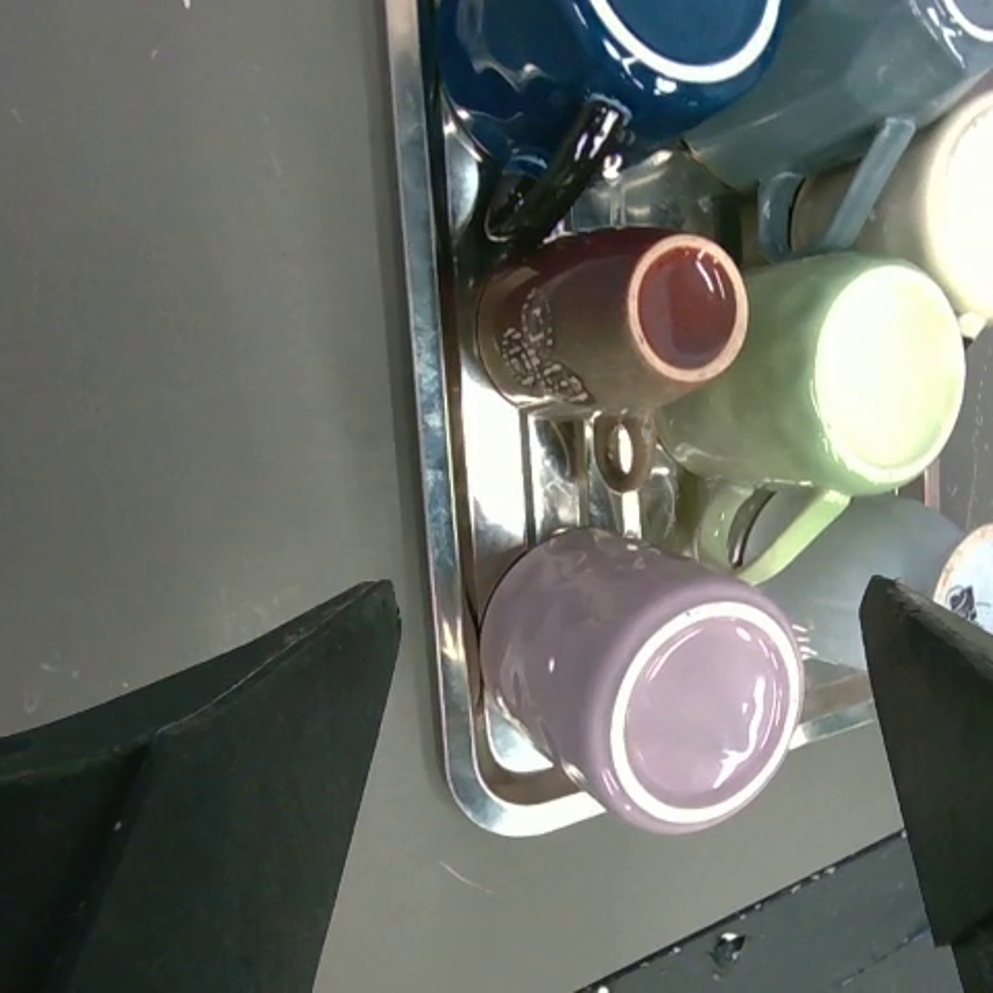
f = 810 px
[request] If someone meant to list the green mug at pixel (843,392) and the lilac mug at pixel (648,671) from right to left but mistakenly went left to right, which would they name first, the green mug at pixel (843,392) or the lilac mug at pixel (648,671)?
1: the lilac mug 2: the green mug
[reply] 1: the lilac mug
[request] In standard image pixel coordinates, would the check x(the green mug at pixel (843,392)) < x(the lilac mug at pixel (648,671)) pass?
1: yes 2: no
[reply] 2: no
